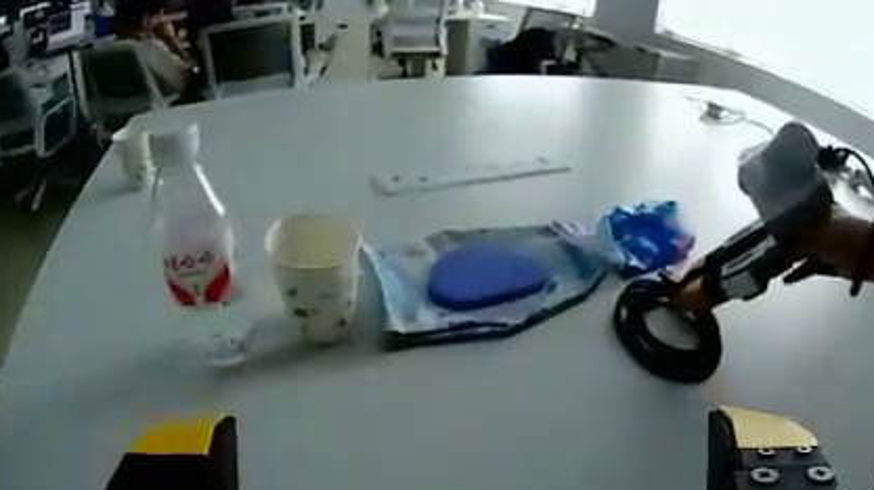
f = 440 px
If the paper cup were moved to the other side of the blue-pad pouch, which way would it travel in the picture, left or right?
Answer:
right
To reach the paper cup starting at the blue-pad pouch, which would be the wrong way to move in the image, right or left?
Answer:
right
